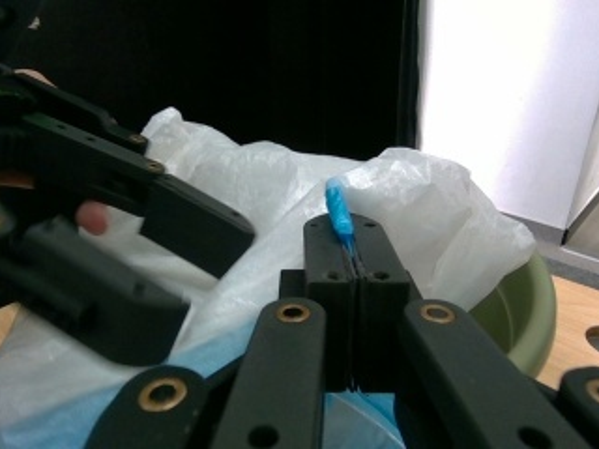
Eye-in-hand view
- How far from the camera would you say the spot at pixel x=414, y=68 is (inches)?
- 57.4 inches.
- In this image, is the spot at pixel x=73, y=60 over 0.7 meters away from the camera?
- Yes.
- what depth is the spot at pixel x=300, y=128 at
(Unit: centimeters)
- 165.2 centimeters.
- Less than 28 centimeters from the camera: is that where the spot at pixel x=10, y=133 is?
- Yes.
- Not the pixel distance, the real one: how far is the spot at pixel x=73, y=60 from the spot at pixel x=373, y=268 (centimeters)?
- 124.3 centimeters.
